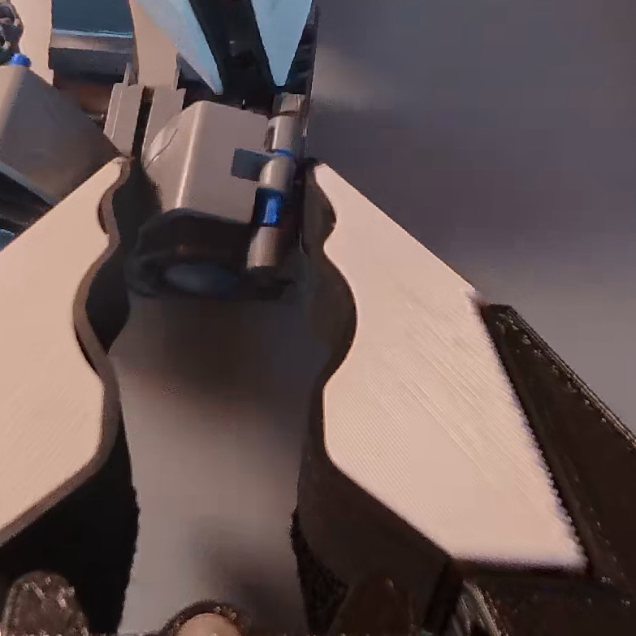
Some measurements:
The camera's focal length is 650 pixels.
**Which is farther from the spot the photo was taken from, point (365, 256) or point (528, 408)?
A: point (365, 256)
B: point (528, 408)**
A

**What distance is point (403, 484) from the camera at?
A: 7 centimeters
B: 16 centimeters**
A

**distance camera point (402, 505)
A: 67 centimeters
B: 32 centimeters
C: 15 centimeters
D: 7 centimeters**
D

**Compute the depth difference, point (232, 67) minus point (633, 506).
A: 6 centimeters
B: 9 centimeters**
A

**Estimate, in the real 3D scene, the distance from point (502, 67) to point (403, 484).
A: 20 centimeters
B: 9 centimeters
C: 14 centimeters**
C

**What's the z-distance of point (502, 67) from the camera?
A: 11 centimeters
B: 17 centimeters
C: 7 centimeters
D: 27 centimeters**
B

